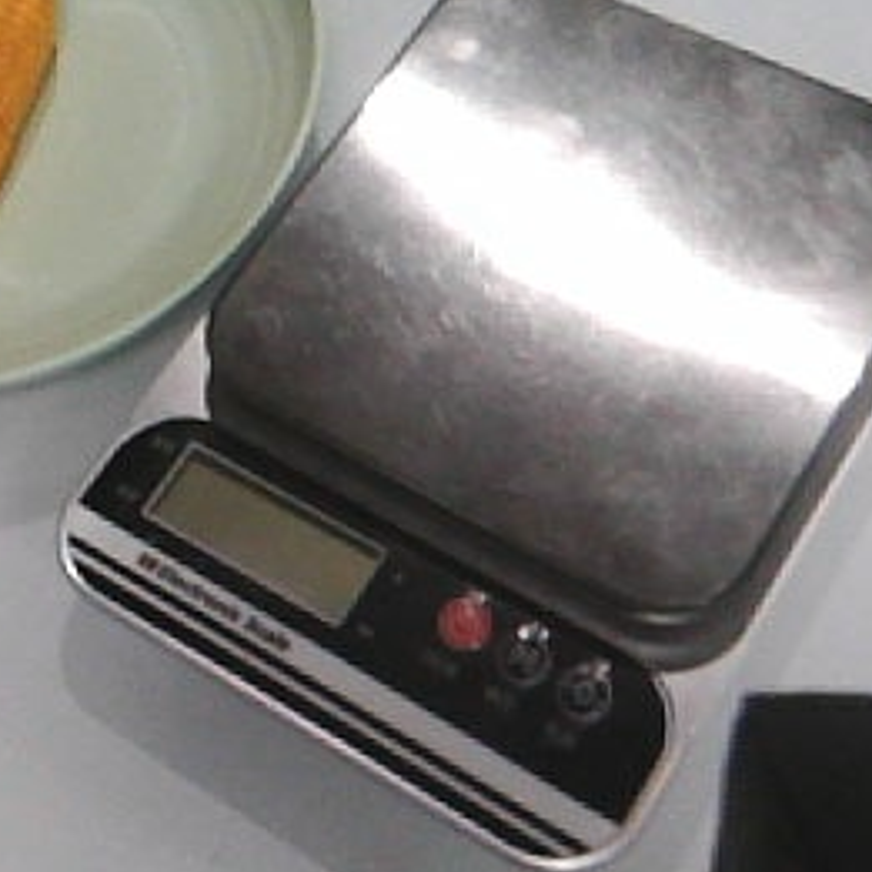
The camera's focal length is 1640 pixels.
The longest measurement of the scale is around 7.7 inches.
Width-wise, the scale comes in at 5.5 inches.
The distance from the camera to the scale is 14.2 inches.
